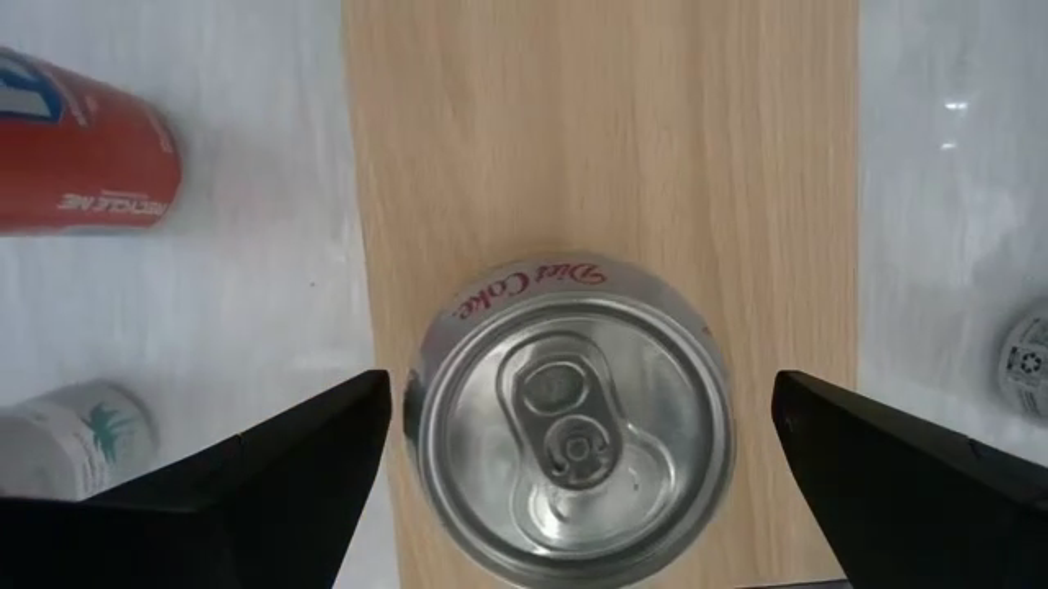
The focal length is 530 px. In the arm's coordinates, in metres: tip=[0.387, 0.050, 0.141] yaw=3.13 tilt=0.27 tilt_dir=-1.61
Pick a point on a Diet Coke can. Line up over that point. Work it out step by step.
Diet Coke can: pixel (570, 416)
Spot straight below the gripper: (578, 392)
Gap right in the picture ~ -0.003 m
Gap up in the picture ~ 0.001 m
Picture right, in the arm's axes = (cos(yaw), sin(yaw)) = (cos(3.13), sin(3.13)) = (-1.000, 0.012)
Picture up, in the arm's axes = (-sin(yaw), cos(yaw)) = (-0.012, -1.000)
Move = gap right * picture right + gap up * picture up = -0.003 * (-1.000, 0.012) + 0.001 * (-0.012, -1.000) = (0.003, -0.001) m
New position = tip + move = (0.387, 0.050) + (0.003, -0.001) = (0.390, 0.049) m
Length of the move = sqrt(0.003**2 + (-0.001)**2) = 0.003 m
Lined up already (within 0.02 m)? 0.003 < 0.02, so yes
